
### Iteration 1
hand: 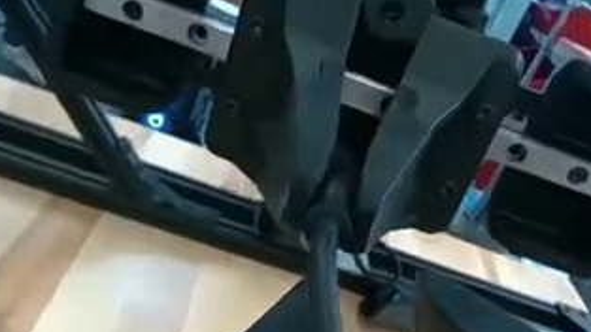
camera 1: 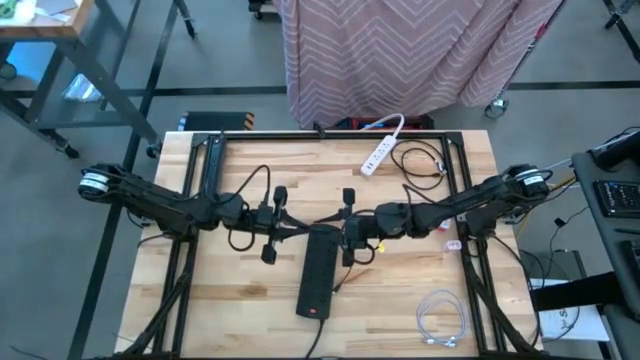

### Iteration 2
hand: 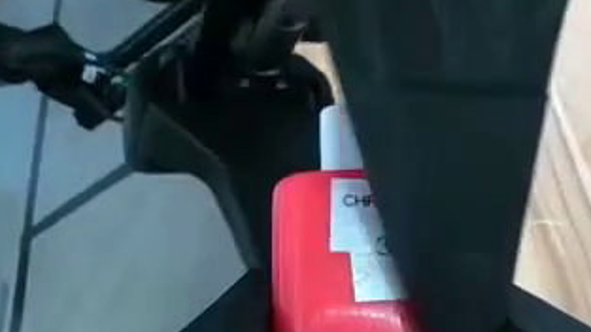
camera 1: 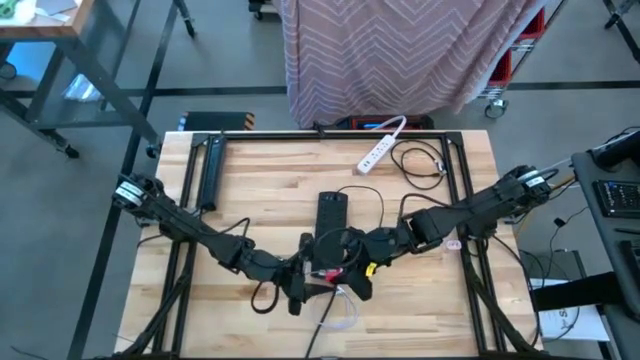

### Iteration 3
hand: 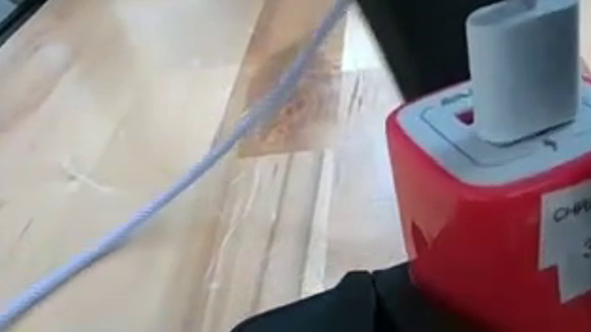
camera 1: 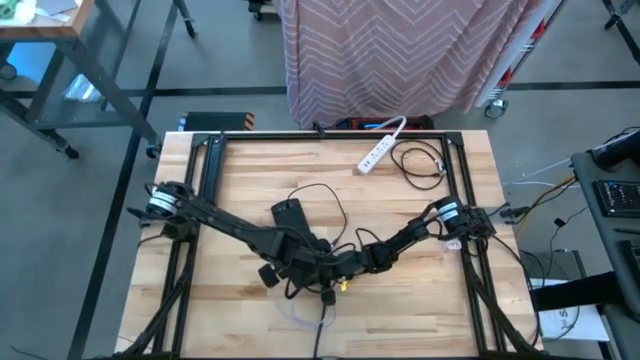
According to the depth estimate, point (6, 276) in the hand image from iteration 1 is 44cm from the camera.
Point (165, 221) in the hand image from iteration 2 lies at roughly 207cm from the camera.
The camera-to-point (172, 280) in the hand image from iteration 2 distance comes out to 192cm.
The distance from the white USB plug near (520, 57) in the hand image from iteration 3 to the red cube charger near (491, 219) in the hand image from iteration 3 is 2cm.
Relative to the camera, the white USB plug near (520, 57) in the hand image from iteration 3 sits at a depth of 8cm.
